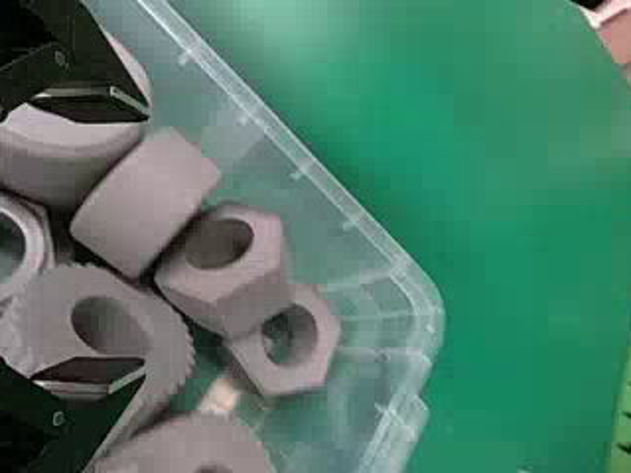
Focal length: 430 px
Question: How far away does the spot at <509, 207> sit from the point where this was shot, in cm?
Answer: 60 cm.

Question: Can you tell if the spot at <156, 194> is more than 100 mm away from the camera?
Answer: Yes

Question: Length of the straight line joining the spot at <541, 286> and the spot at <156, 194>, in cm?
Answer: That's roughly 54 cm.

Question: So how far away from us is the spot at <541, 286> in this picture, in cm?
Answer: It's 59 cm away.

